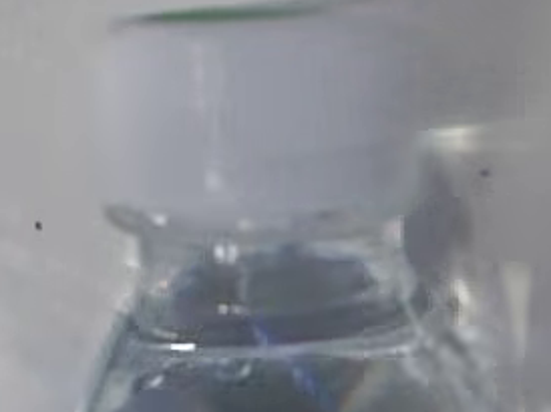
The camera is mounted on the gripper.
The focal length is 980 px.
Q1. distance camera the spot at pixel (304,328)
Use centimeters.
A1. about 13 centimeters

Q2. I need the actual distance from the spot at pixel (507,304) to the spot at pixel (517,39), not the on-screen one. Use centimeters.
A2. about 4 centimeters

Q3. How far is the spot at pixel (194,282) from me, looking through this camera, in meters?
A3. about 0.13 meters

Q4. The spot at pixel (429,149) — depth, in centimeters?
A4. about 13 centimeters

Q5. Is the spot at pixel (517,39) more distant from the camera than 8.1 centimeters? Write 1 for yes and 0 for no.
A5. 1

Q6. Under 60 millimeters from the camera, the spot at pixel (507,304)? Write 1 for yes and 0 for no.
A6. 0

